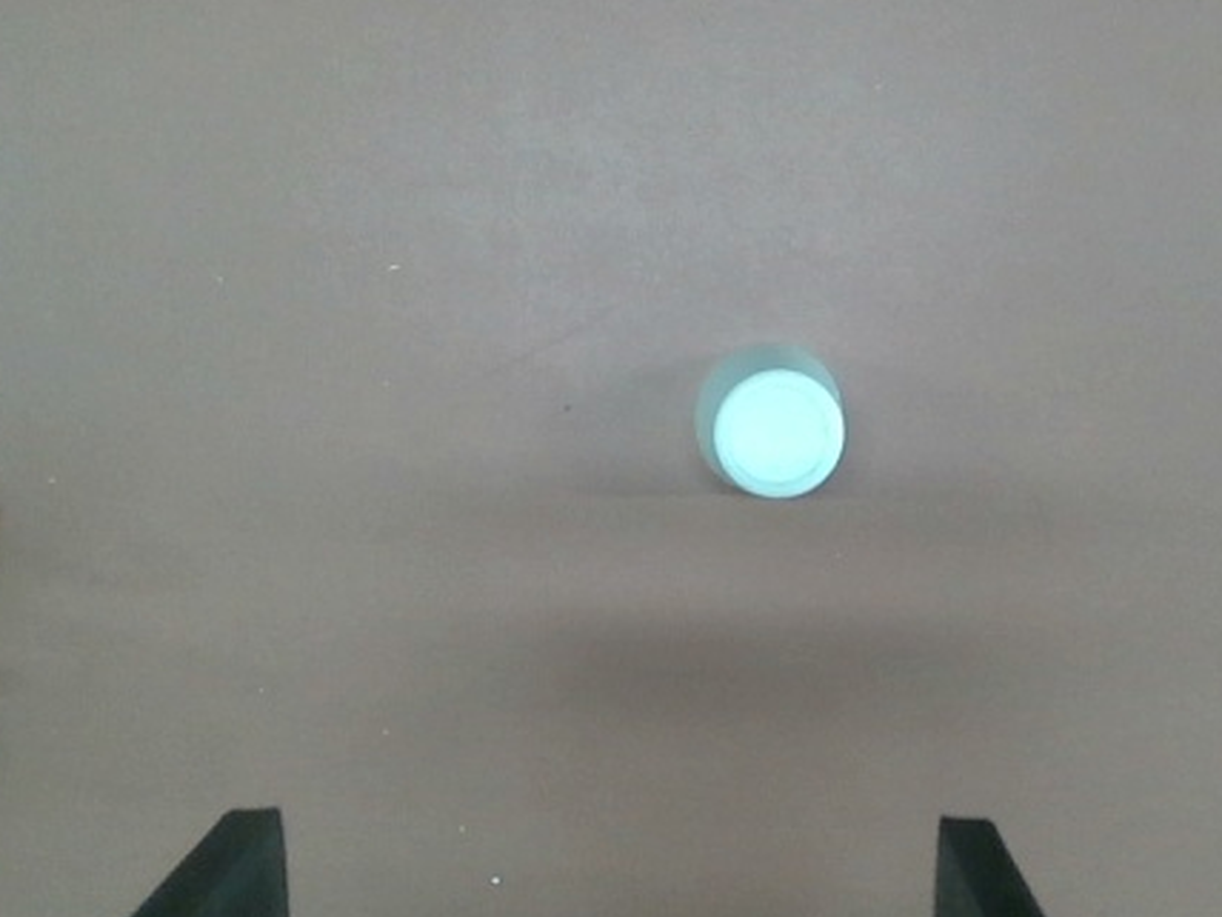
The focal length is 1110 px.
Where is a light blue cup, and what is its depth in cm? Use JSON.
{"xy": [766, 415], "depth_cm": 47.4}
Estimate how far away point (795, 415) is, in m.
0.474
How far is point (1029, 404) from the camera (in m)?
0.558
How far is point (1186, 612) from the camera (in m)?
0.570
